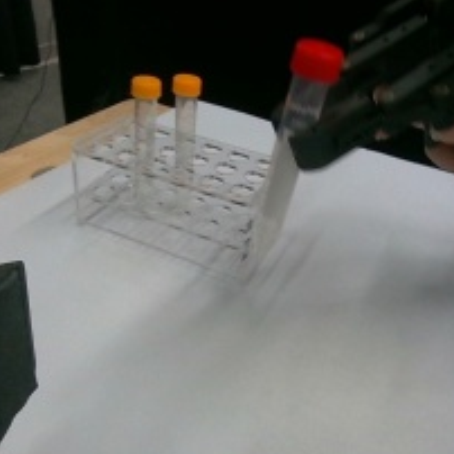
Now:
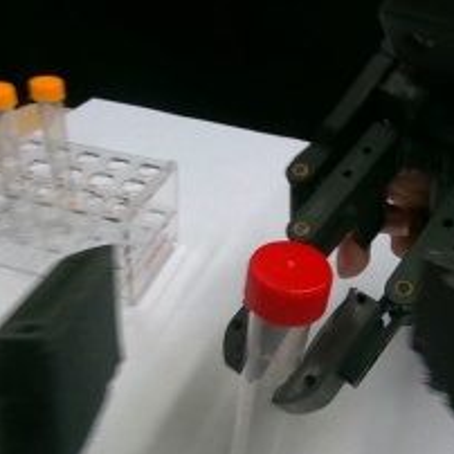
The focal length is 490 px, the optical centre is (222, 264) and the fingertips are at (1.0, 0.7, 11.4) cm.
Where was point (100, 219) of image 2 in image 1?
[226, 202]
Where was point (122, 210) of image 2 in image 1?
[249, 196]
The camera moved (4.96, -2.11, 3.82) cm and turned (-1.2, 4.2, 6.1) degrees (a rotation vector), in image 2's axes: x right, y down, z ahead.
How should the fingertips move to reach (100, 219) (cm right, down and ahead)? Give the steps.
Match in image 1: (226, 202)
Lens distortion: small
With the camera's turn undone = (226, 202) rotated by (1.2, -4.2, -6.1) degrees = (183, 193)
Disparity in x = 183 − 100 = 83 px
Pixels from centre = 183 − 222 = -39 px
Depth = (focal length × move right − pixels from centre × move ahead) / disparity = (490 × 4.96 − (-39) × 3.82) / 83 = (2430.4 − (-148.98)) / 83 = 2579.38 / 83 = 31.1 cm
Right of the camera = (x − centre x) × depth / focal length = (100 − 222) × 31.1 / 490 = -7.7 cm
Down from the camera = (y − centre y) × depth / focal length = (219 − 264) × 31.1 / 490 = -2.9 cm
From the fingertips = (right, down, depth) − fingertips = (-7.7, -2.9, 31.1) − (1.0, 0.7, 11.4) = (-8.7, -3.6, 19.7) cm
Is that point where the fingertips would close? no
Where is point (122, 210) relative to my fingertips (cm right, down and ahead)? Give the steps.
Match in image 1: (249, 196)
Lens distortion: small
With the camera's turn undone = (249, 196) rotated by (1.2, -4.2, -6.1) degrees = (205, 185)
Disparity in x = 205 − 122 = 83 px
Pixels from centre = 205 − 222 = -17 px
Depth = (focal length × move right − pixels from centre × move ahead) / disparity = (490 × 4.96 − (-17) × 3.82) / 83 = (2430.4 − (-64.94)) / 83 = 2495.34 / 83 = 30.1 cm
Right of the camera = (x − centre x) × depth / focal length = (122 − 222) × 30.1 / 490 = -6.1 cm
Down from the camera = (y − centre y) × depth / focal length = (210 − 264) × 30.1 / 490 = -3.3 cm
From the fingertips = (right, down, depth) − fingertips = (-6.1, -3.3, 30.1) − (1.0, 0.7, 11.4) = (-7.1, -4.0, 18.7) cm
Is that point where the fingertips would close? no
